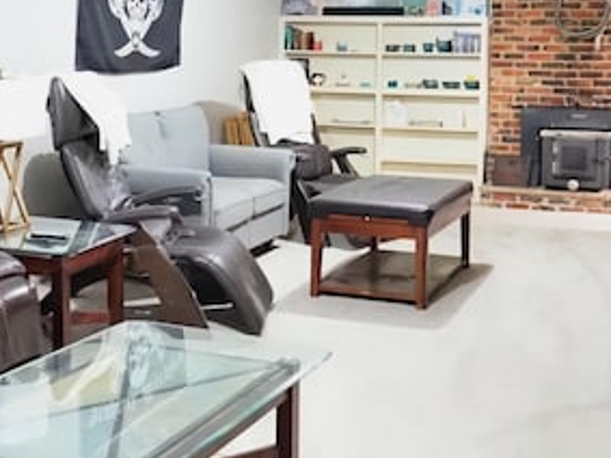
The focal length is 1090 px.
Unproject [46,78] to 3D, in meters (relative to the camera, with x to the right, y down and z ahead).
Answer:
(-1.15, -0.67, 4.74)

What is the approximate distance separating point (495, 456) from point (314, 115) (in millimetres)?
5424

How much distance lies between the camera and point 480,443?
361cm

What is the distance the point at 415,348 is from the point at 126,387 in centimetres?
201

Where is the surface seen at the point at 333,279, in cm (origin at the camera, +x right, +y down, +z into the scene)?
(14, 27, 579)

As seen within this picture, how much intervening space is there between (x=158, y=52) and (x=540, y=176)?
3.34 m

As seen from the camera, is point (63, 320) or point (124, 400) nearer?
point (124, 400)

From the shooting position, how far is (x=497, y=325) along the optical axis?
507cm

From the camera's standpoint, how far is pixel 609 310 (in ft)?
17.7

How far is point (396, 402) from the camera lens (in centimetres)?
395

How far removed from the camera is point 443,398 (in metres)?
4.04

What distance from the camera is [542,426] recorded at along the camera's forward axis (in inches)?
149

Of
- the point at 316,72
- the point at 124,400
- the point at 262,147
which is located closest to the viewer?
the point at 124,400

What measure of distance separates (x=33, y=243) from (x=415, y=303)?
196cm

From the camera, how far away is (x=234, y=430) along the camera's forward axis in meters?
2.59

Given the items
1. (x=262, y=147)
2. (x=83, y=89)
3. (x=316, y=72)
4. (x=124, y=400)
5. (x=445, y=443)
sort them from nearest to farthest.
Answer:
(x=124, y=400), (x=445, y=443), (x=83, y=89), (x=262, y=147), (x=316, y=72)

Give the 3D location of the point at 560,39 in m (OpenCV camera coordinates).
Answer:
(1.94, -1.45, 8.60)

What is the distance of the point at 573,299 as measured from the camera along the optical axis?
5.62 metres

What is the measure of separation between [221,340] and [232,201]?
8.87 feet

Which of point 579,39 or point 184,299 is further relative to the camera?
point 579,39

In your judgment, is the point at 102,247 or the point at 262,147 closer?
the point at 102,247

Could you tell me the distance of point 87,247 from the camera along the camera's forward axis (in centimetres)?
419

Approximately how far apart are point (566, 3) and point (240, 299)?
4863mm
